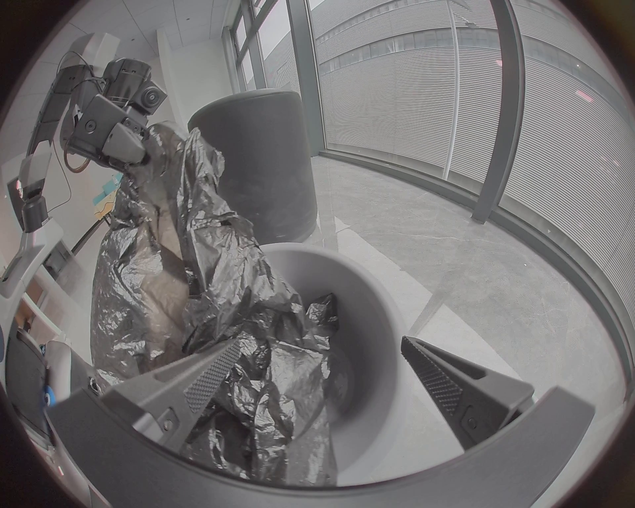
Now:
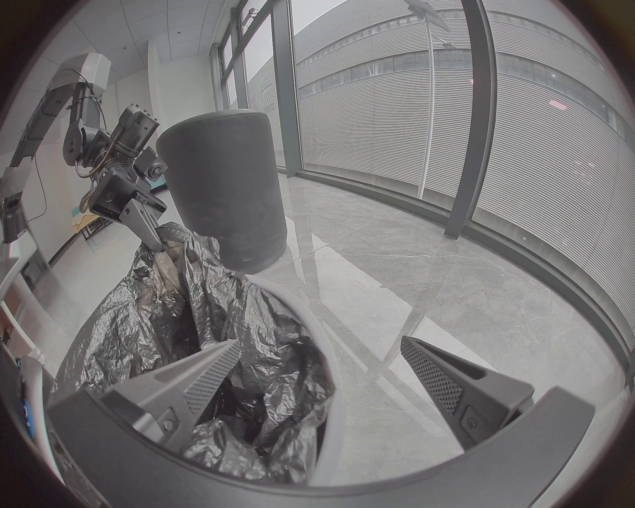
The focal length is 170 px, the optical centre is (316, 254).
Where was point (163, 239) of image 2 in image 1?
moved
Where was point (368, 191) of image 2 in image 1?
[394, 172]
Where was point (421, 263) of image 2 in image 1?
[448, 245]
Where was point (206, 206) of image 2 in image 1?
[242, 184]
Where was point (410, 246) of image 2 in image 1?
[437, 228]
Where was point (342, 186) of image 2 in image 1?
[366, 165]
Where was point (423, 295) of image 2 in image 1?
[450, 275]
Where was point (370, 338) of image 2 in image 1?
[401, 312]
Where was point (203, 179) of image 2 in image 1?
[239, 157]
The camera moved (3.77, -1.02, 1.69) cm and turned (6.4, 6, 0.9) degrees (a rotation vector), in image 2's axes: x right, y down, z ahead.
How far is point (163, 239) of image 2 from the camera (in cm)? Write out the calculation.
Match in image 1: it moved, so can't triangulate
Depth by eye: about 13.2 cm
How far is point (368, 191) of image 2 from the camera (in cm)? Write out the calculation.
Match in image 1: (394, 172)
Lens distortion: too large to triangulate
Depth by eye: about 90.4 cm
